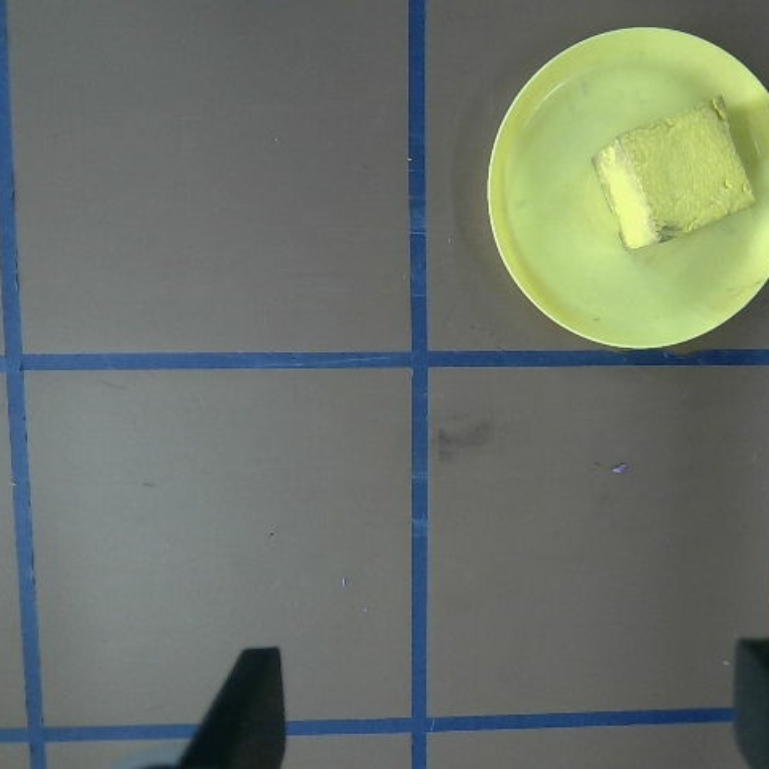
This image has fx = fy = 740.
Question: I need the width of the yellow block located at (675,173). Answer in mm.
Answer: 76mm wide.

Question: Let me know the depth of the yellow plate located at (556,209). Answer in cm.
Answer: Depth: 44.7cm.

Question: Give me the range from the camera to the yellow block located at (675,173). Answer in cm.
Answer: Estimated at 38.9cm.

